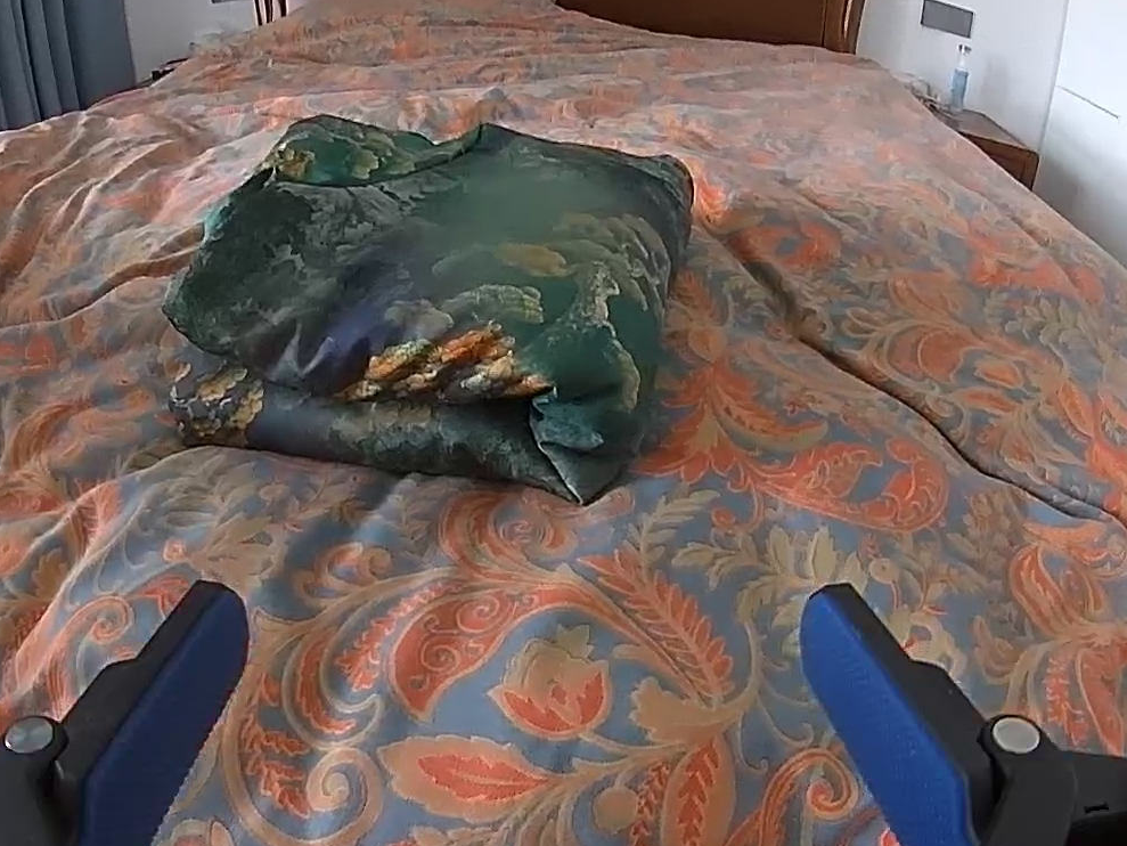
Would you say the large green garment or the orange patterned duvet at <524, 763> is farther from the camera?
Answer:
the large green garment
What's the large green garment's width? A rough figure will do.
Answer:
236 mm
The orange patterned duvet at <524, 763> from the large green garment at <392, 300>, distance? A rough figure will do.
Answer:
208 mm
